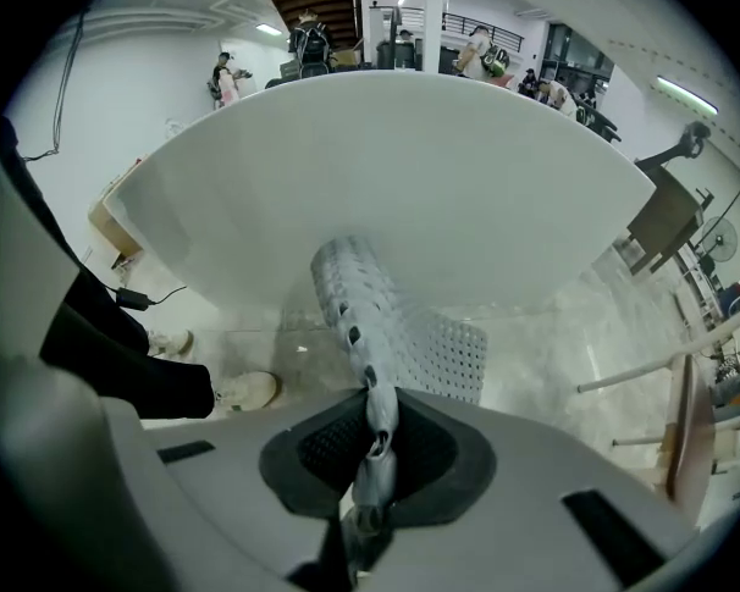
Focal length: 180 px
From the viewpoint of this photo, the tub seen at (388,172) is twenty-three centimetres away.
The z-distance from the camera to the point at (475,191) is twenty-five centimetres.
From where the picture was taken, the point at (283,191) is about twenty-five centimetres away.
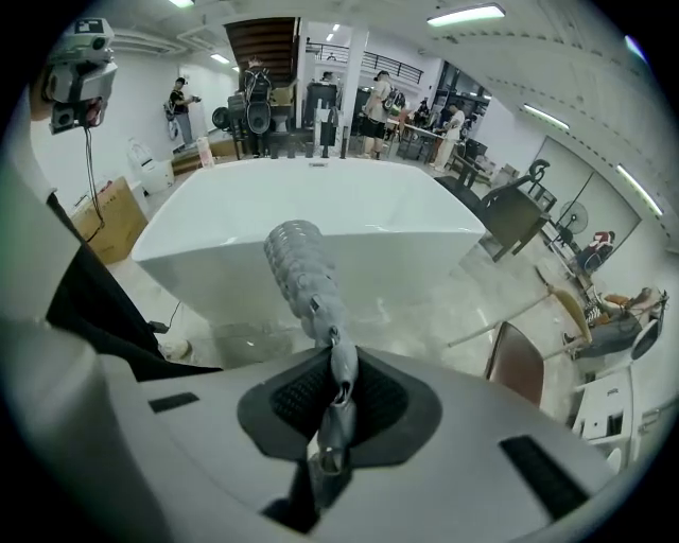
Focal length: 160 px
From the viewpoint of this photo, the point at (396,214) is one hundred fourteen centimetres away.
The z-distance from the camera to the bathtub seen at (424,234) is fifty-one centimetres.
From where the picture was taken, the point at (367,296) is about eighty centimetres away.
